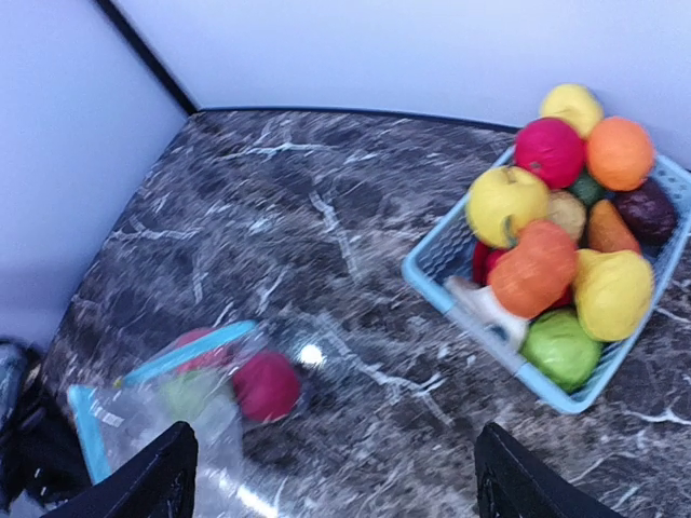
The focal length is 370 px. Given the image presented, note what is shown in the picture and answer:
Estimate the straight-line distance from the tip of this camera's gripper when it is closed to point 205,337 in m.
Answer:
0.234

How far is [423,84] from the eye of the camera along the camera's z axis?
507 millimetres

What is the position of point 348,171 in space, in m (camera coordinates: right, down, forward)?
(0.019, -0.130, 0.533)

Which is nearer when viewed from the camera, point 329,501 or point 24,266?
point 329,501

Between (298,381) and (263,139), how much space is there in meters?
0.451

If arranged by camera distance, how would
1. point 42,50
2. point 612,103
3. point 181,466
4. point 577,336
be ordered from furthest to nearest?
point 42,50
point 612,103
point 577,336
point 181,466

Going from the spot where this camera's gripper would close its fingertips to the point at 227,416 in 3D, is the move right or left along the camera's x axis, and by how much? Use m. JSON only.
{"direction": "left", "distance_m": 0.100}

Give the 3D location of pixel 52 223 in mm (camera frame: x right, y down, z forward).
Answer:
(-597, -75, 621)

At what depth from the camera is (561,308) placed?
0.290 metres

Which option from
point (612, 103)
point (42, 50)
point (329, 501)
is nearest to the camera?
point (329, 501)

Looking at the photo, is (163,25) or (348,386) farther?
(163,25)

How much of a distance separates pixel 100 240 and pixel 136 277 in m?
0.242

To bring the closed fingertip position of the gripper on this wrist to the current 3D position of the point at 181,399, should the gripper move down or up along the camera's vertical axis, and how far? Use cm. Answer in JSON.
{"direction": "down", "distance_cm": 6.7}

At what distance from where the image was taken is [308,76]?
59.5 centimetres

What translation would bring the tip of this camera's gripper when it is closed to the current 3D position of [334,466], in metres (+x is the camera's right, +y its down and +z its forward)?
(-0.002, 0.166, 0.254)

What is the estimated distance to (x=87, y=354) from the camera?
55.6cm

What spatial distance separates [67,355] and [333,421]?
0.561 metres

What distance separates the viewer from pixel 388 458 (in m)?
0.335

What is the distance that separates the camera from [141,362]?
1.647 feet

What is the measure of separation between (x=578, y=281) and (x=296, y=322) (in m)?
0.315

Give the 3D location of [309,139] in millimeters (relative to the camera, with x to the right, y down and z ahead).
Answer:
(-44, -201, 598)

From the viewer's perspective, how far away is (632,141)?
256 millimetres

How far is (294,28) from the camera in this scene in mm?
510

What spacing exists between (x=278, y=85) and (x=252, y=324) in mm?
531

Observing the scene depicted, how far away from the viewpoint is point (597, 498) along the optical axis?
0.787 ft

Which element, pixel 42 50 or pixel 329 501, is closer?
pixel 329 501

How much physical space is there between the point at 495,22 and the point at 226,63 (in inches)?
20.30
